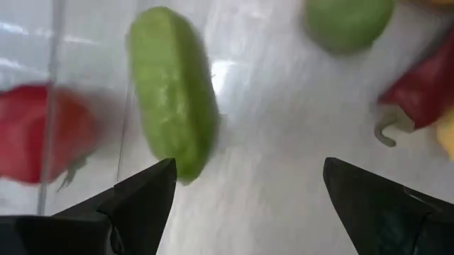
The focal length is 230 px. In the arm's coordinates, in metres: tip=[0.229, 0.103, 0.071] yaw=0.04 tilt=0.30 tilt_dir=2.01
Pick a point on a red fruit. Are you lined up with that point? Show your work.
Red fruit: pixel (43, 134)
Where the gripper would land: (254, 145)
Gap right in the picture ~ -0.137 m
Gap up in the picture ~ 0.014 m
Picture right, in the arm's axes = (cos(yaw), sin(yaw)) = (cos(0.04), sin(0.04)) = (0.999, 0.040)
Picture up, in the arm's axes = (-sin(yaw), cos(yaw)) = (-0.040, 0.999)
Move = gap right * picture right + gap up * picture up = -0.137 * (0.999, 0.040) + 0.014 * (-0.040, 0.999) = (-0.137, 0.009) m
Target = tip + move = (0.229, 0.103) + (-0.137, 0.009) = (0.092, 0.112) m
Length of the move = sqrt((-0.137)**2 + 0.009**2) = 0.137 m
Lined up (within 0.02 m)? 0.137 >= 0.02, so no
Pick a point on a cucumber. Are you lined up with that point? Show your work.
Cucumber: pixel (172, 92)
Where the gripper would land: (254, 145)
Gap right in the picture ~ -0.051 m
Gap up in the picture ~ 0.041 m
Picture right, in the arm's axes = (cos(yaw), sin(yaw)) = (cos(0.04), sin(0.04)) = (0.999, 0.040)
Picture up, in the arm's axes = (-sin(yaw), cos(yaw)) = (-0.040, 0.999)
Move = gap right * picture right + gap up * picture up = -0.051 * (0.999, 0.040) + 0.041 * (-0.040, 0.999) = (-0.053, 0.039) m
Target = tip + move = (0.229, 0.103) + (-0.053, 0.039) = (0.176, 0.142) m
Length of the move = sqrt((-0.053)**2 + 0.039**2) = 0.066 m
Lined up (within 0.02 m)? 0.066 >= 0.02, so no
